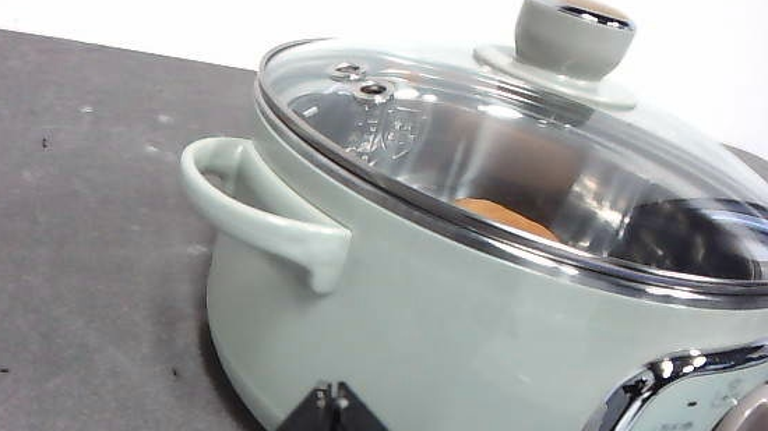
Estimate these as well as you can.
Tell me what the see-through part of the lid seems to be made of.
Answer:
It seems to be made of clear glass.
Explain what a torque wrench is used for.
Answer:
It is used to tighten a bolt or nut to a specific torque.
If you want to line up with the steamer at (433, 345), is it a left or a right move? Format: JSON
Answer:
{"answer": "right"}
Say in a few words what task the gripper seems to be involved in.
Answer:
Handling a lidded electric pot
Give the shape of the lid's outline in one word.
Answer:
Round
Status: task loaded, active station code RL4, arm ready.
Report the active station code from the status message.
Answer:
RL4
